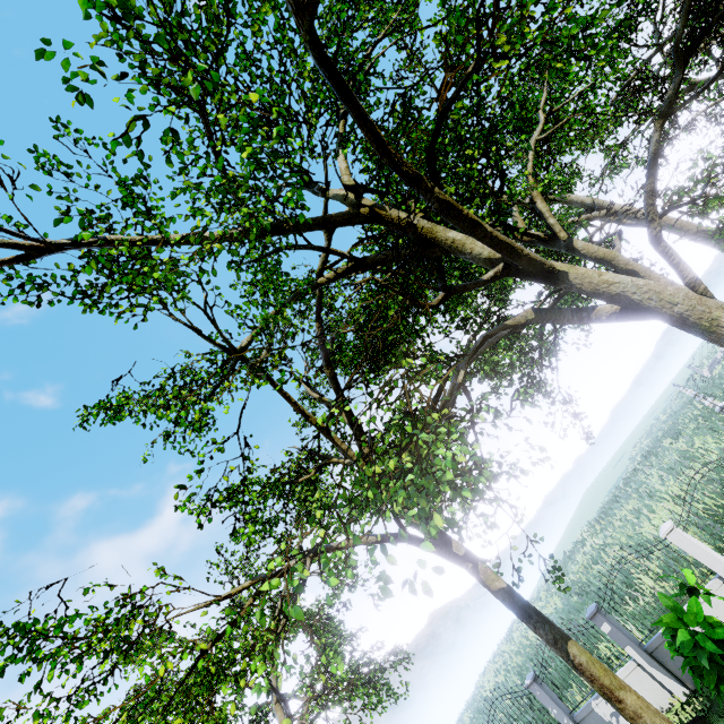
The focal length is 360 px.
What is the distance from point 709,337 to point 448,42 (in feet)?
22.5

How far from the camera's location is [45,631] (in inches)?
273

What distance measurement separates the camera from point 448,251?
7988 millimetres

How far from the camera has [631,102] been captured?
2598cm

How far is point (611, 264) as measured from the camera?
9.59m

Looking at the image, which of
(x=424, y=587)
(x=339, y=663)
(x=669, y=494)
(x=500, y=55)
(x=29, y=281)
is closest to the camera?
(x=424, y=587)

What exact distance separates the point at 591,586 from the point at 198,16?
28.5m

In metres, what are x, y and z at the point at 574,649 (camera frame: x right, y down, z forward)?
(5.27, 7.16, 9.00)

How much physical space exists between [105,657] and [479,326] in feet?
41.7

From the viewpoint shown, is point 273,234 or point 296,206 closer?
point 296,206

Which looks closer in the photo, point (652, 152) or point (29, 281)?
point (29, 281)

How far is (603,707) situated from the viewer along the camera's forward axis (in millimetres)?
10328

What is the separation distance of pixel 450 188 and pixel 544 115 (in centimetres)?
623

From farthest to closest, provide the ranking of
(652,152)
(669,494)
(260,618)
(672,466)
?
(672,466) → (669,494) → (652,152) → (260,618)

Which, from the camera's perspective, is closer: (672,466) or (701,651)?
(701,651)

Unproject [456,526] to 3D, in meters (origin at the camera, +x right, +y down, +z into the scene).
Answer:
(1.01, 1.76, 3.88)

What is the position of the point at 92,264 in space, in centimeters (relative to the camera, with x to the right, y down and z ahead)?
(-426, -155, 572)

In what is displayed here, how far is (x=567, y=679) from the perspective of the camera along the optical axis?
48.6ft

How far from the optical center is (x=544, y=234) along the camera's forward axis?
11.1 metres

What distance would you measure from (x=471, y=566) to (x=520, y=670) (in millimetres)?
19389

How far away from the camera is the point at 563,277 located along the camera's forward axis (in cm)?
636

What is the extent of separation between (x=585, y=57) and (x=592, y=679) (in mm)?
13286

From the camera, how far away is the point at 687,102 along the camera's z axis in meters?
7.85
